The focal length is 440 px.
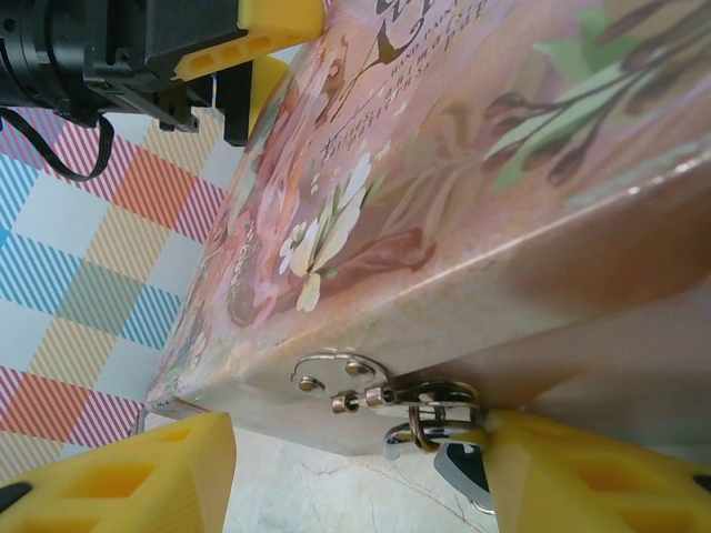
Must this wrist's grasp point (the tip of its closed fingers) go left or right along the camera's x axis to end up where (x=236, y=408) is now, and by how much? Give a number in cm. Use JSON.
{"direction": "left", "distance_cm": 3.3}

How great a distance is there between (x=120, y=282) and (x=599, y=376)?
668 millimetres

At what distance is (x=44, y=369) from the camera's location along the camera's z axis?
0.602 metres

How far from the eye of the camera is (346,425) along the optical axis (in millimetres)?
122

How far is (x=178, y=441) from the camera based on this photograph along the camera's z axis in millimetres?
78

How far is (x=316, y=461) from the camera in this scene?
20.9cm

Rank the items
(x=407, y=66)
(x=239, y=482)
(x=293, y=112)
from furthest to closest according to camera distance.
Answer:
(x=239, y=482), (x=293, y=112), (x=407, y=66)

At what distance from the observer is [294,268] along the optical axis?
9.0cm

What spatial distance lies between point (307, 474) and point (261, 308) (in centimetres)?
14.6

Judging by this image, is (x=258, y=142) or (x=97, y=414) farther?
(x=97, y=414)

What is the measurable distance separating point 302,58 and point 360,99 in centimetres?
10.8

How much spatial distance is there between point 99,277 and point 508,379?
659mm

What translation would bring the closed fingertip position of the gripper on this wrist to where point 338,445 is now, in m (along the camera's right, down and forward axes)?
(-0.006, 0.030, 0.067)

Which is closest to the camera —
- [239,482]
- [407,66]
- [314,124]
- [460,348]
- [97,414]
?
[460,348]

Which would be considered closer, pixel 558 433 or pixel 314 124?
pixel 558 433

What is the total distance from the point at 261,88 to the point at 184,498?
25.6 centimetres

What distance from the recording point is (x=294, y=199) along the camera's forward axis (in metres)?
0.113

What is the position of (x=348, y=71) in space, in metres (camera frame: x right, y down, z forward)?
(-0.001, -0.055, 0.121)

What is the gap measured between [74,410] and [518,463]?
2.367 feet

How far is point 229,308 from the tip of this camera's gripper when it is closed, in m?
0.050

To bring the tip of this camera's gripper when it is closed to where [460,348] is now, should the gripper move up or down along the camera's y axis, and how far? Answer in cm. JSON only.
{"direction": "up", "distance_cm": 2.4}

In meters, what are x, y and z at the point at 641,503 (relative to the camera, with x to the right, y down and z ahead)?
(0.039, 0.032, 0.058)

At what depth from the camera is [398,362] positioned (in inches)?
2.63

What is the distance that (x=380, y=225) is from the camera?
6.5 cm

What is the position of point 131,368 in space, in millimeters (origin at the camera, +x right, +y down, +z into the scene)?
(-327, 150, 649)

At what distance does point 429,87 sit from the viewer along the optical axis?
7.1cm

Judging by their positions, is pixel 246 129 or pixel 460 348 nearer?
pixel 460 348
